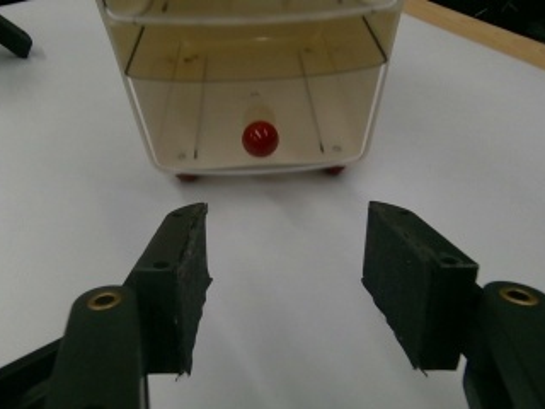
The bottom drawer at 254,120 is how far from the camera?

Approx. 18.9 cm.

The spot at pixel 212,45 is how far from the camera?

Approx. 16.1 cm.

The spot at pixel 130,253 is how far from the camera?

Approx. 19.8 cm.

The spot at pixel 103,84 is how far from the camera?

Approx. 31.0 cm.

The spot at pixel 111,174 is how far from the camera?

Approx. 23.7 cm.

The spot at pixel 460,213 is how far from the camera?

Approx. 21.7 cm.

Can you tell how far the spot at pixel 314,264 is from the camera?

Approx. 19.4 cm.

What is the distance between the camera and the spot at pixel 358,142?

Approx. 20.6 cm.

